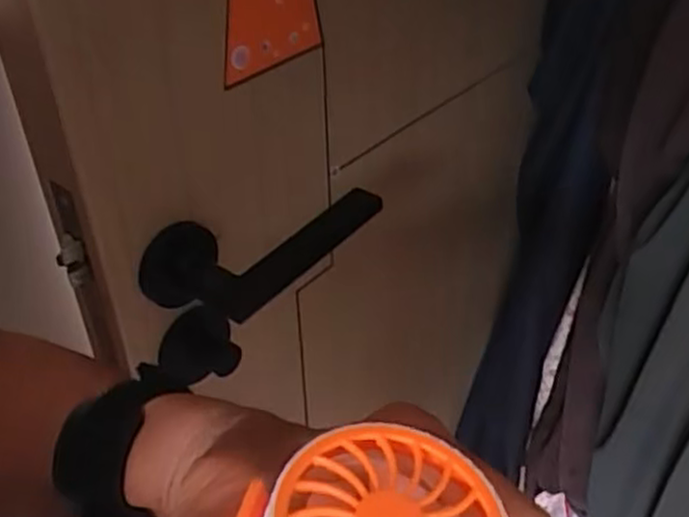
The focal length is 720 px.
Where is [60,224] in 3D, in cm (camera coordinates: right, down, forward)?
(-15.7, -1.9, 39.0)

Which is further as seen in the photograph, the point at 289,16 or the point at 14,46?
the point at 289,16

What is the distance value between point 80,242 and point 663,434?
36.2 centimetres

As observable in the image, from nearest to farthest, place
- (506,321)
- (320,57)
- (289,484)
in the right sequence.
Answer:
(289,484) < (320,57) < (506,321)

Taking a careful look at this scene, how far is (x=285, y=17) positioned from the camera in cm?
41.3

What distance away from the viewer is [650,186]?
0.449m

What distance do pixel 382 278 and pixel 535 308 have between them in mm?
150

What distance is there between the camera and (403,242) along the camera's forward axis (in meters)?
0.668

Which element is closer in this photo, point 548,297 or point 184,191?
point 184,191

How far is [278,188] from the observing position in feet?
1.554

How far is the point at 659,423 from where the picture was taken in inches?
17.57

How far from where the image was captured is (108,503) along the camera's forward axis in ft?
0.872

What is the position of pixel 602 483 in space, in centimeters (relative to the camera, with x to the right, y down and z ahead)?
(17.2, 15.0, 49.2)

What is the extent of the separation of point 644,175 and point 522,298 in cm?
28.0

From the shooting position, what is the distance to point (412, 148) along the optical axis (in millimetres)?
595

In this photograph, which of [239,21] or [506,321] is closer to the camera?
[239,21]

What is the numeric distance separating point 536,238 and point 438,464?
0.557 metres

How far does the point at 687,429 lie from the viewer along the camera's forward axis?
17.29 inches

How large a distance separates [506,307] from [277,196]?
364 millimetres

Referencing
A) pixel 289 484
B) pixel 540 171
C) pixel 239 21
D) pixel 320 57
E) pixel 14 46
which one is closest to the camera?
pixel 289 484

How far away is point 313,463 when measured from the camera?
0.531 feet

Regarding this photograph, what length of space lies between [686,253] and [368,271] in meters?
0.315

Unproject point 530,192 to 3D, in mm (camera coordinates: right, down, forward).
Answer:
(180, -64, 700)
